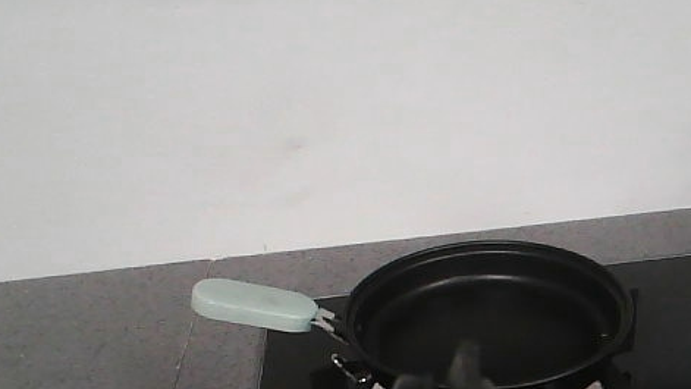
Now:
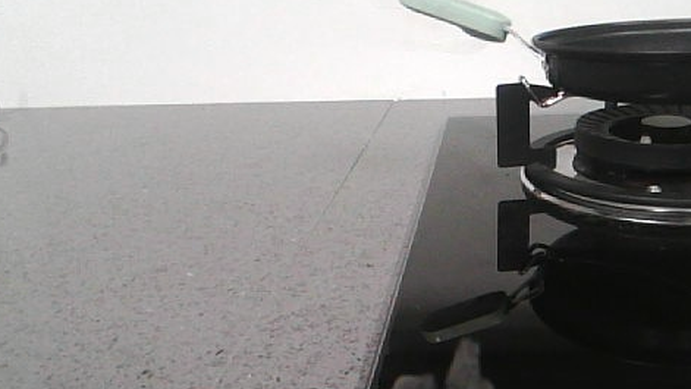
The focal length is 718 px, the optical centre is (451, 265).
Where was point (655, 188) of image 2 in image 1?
out of view
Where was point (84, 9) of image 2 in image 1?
out of view
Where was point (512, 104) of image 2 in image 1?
[328, 387]
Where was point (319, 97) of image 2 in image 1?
[125, 265]
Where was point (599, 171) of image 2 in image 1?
out of view
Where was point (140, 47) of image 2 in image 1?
out of view
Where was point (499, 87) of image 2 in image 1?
[312, 376]
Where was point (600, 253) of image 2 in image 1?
out of view
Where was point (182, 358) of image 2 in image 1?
out of view
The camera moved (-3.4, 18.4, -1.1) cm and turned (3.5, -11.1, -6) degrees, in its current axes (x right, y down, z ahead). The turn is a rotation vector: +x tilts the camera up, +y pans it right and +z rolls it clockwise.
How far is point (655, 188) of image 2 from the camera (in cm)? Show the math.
Match in image 1: out of view, so can't triangulate
Depth ≈ 39.6 cm
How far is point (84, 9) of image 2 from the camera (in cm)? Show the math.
Match in image 1: out of view, so can't triangulate
Depth ≈ 69.2 cm
